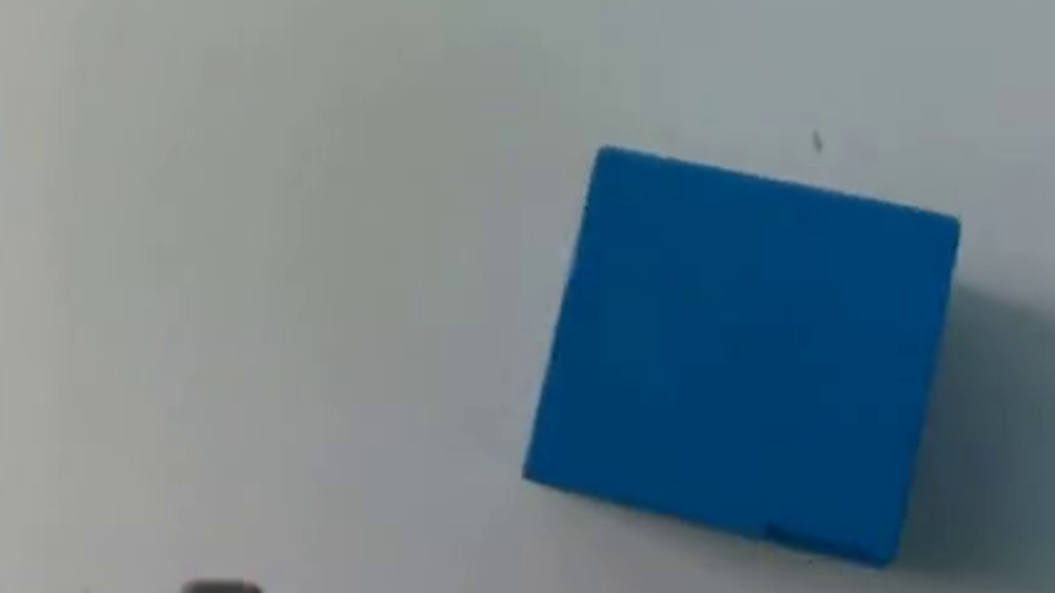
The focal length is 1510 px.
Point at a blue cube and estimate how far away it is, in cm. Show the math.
Pixel: (750, 331)
Endpoints: (562, 312), (928, 393)
Size in pixels = √((928 - 562)² + (393 - 312)²) = 375 px
Physical size ≈ 5.1 cm
Depth = focal length · physical size / size in pixels = 1510 · 5.1 / 375 = 20.5 cm
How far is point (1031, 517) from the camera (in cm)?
25.4
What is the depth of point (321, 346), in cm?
27.8
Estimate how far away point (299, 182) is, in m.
0.285
